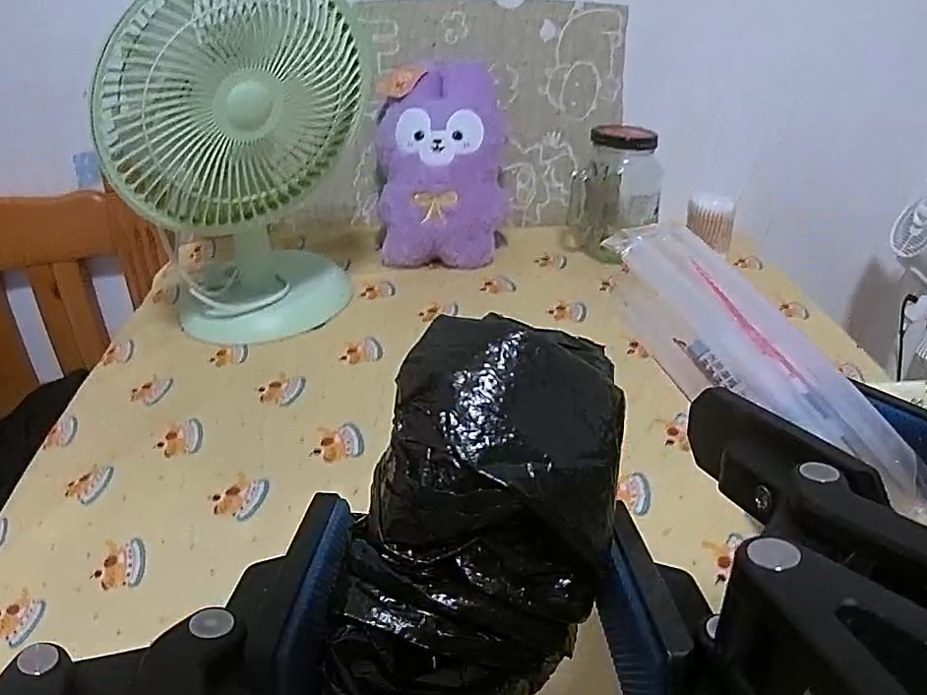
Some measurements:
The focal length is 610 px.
To move the green desk fan off the picture by the shortest route, should it be slid right or left?
1: left
2: right
1

If this photo were rotated 90 degrees counterclockwise, would the green desk fan end up below or above the black plastic bag roll?
1: below
2: above
1

Would the purple plush bunny lead if the purple plush bunny and the green desk fan got reeled in toward the camera together?
1: yes
2: no
2

Would the green desk fan lead if the green desk fan and the purple plush bunny got reeled in toward the camera together?
1: no
2: yes
2

Which of the black plastic bag roll or the green desk fan survives longer if the picture is cropped downward from its top?
1: the green desk fan
2: the black plastic bag roll
2

Which would need the larger protective sleeve, the black plastic bag roll or the purple plush bunny?
1: the black plastic bag roll
2: the purple plush bunny
2

